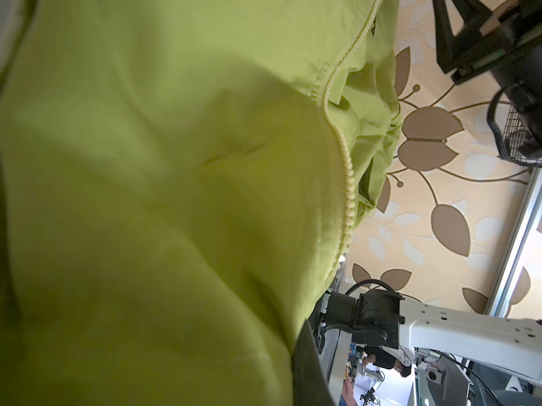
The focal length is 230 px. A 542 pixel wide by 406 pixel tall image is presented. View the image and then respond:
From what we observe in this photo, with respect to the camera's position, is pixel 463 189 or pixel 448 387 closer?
pixel 463 189

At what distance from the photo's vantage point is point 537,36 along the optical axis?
0.532 ft

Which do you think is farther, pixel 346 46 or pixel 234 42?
pixel 346 46

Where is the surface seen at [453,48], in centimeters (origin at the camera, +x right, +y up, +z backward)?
(19.0, 15.1, -21.8)

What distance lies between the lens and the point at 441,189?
22.17 inches

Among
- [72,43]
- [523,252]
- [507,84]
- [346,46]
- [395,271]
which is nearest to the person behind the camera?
[72,43]

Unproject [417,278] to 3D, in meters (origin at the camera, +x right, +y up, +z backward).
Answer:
(0.450, -0.218, -0.652)

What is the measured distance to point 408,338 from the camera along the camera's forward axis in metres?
0.345

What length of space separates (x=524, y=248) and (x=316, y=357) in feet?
2.389

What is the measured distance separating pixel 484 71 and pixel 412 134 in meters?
0.402

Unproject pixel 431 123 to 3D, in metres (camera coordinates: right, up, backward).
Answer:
(0.408, 0.190, -0.538)

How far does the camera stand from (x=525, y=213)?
1.523 feet

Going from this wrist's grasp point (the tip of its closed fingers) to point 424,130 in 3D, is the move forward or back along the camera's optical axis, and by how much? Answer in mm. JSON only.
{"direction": "forward", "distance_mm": 455}

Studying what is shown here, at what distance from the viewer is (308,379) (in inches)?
2.43

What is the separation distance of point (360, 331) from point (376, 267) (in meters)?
0.383

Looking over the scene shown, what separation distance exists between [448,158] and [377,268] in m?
0.365

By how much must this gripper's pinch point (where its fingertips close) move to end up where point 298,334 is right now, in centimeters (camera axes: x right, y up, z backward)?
(0.2, 0.7, 1.5)

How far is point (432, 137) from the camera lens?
54.5 centimetres

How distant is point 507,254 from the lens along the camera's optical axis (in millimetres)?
508

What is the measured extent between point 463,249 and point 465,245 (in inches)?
0.45

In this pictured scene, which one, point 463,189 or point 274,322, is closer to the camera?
point 274,322

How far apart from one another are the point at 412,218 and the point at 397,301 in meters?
0.324

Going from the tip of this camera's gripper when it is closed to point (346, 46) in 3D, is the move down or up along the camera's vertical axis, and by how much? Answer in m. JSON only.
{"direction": "up", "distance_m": 0.138}

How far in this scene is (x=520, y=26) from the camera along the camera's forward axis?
0.168 metres

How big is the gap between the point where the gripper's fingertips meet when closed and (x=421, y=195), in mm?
648

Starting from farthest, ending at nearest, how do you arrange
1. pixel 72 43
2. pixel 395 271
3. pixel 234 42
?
pixel 395 271
pixel 234 42
pixel 72 43

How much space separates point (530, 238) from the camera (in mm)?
485
